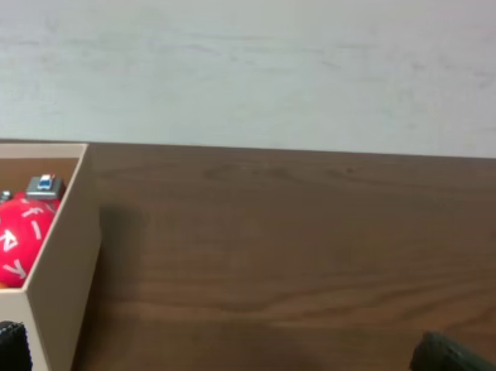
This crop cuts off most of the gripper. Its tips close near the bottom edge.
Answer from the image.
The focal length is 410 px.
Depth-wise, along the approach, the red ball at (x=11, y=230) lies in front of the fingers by 6.7 inches.
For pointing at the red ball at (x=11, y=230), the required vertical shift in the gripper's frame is down.
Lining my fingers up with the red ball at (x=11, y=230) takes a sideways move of 5.5 inches left.
